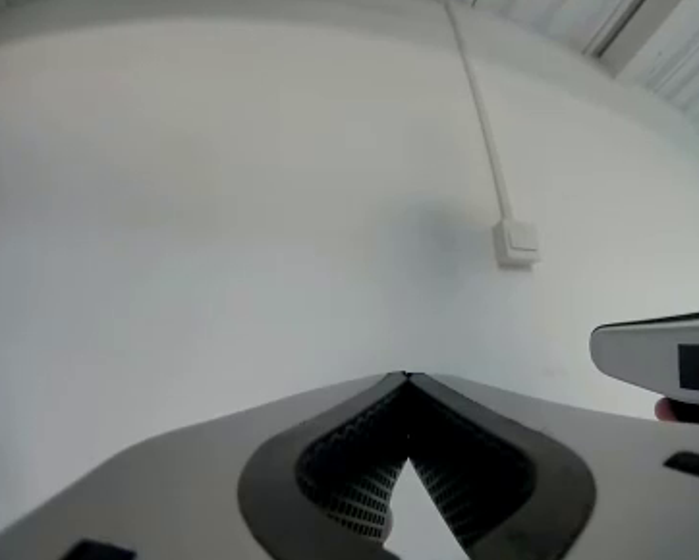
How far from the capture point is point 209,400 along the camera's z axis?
43.1 cm

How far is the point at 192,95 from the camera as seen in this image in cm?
58.5

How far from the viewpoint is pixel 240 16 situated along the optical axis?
69.2 cm

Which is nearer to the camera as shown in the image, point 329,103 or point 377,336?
point 377,336

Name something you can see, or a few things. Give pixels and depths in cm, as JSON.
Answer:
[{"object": "switch box", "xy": [516, 240], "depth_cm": 50.1}]

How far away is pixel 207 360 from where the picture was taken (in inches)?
17.61

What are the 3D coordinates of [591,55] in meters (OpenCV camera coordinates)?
(1.254, -1.172, 0.913)

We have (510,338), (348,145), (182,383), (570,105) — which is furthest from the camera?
(570,105)

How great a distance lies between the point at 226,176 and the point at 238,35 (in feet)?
1.700

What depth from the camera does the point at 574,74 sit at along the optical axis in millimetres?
804

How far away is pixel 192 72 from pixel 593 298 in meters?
1.129

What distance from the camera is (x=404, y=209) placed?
21.36 inches

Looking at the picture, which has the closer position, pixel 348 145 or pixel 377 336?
pixel 377 336

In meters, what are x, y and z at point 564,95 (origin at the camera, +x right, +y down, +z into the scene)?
(0.768, -0.658, 0.736)

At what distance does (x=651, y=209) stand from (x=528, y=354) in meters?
0.766

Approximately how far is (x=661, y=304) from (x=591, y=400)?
1.347 feet

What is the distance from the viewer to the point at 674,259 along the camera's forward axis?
589 millimetres

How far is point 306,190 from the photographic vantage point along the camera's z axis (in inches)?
21.17
